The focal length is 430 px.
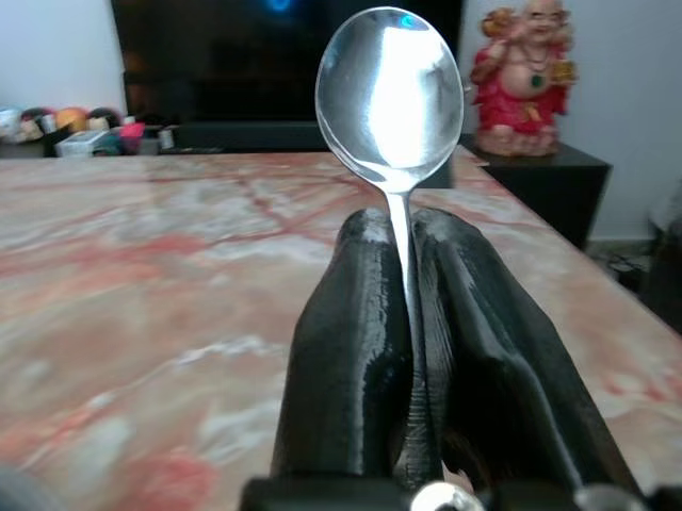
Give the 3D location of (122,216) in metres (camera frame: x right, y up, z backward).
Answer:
(-0.269, 0.044, -0.525)

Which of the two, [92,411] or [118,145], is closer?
[92,411]

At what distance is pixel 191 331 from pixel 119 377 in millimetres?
58

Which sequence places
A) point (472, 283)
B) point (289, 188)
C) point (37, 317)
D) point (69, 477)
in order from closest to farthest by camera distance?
point (472, 283), point (69, 477), point (37, 317), point (289, 188)

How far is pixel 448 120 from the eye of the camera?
119 mm

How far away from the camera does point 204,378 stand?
281 millimetres

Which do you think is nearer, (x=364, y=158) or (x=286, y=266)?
(x=364, y=158)

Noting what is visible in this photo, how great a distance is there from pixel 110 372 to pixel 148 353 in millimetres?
26

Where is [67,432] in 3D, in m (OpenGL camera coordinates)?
(-0.156, -0.103, -0.244)

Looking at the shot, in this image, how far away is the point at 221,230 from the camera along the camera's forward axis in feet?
1.60

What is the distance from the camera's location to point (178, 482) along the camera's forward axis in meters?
0.22

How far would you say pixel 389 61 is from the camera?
12.0 centimetres

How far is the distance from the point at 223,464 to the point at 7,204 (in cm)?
53.9

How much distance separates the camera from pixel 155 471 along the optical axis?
222 mm

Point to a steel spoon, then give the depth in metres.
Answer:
(393, 96), 0.119 metres

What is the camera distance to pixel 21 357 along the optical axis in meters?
0.30

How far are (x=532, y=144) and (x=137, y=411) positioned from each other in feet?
4.79

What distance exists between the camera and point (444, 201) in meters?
0.57
